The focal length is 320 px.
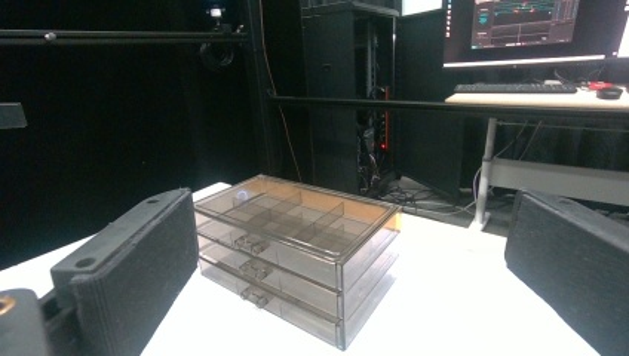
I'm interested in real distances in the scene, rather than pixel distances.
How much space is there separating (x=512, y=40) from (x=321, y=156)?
101.7cm

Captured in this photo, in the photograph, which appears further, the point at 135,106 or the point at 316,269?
the point at 135,106

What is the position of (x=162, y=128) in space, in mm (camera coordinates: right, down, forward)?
(-638, -207, 1345)

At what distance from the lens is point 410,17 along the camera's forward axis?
6.337 ft

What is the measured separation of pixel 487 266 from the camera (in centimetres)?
42.7

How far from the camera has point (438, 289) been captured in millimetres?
389

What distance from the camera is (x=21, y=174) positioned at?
1.011 metres

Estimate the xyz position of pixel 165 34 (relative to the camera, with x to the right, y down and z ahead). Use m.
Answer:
(-0.535, -0.513, 1.148)

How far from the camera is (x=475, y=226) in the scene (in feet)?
5.634

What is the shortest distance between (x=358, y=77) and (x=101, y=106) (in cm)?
143.2

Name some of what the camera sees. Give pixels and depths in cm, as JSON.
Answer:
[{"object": "drawer box", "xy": [294, 248], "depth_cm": 30.8}]

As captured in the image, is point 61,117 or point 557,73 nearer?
point 61,117

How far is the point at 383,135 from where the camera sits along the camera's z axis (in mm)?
2237

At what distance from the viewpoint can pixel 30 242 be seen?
41.79 inches

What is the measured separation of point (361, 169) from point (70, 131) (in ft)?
4.763

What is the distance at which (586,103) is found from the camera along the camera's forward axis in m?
1.010

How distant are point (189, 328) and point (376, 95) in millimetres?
1995

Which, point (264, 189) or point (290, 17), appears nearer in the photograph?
point (264, 189)
